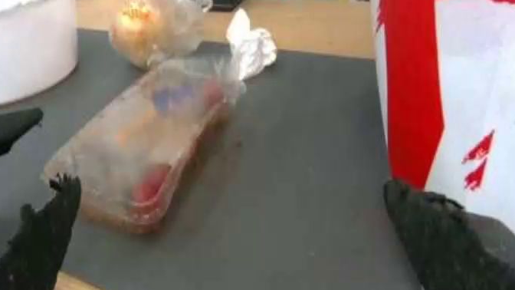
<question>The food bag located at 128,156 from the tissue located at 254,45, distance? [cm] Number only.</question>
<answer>22.4</answer>
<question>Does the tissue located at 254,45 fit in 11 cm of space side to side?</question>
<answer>yes</answer>
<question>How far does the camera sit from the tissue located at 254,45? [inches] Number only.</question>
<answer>18.0</answer>
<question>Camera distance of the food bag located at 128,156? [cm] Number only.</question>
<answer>31.0</answer>
